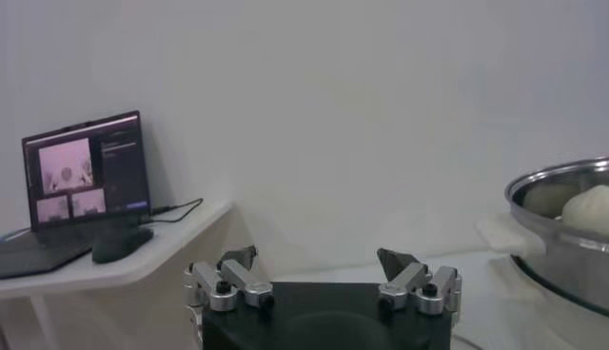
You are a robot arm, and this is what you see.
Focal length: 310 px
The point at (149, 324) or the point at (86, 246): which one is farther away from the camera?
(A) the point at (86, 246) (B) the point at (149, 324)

B

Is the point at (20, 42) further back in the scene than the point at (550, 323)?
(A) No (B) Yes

B

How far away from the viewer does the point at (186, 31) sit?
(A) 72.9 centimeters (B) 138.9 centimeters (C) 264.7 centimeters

A

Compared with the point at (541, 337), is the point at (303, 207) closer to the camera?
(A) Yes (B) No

B

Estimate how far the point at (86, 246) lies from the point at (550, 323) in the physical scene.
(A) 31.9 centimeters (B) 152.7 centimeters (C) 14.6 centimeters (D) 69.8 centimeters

D

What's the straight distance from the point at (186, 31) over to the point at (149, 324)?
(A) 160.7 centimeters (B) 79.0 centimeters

B

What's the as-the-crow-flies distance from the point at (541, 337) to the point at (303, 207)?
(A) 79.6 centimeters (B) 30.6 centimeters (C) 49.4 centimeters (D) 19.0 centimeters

C

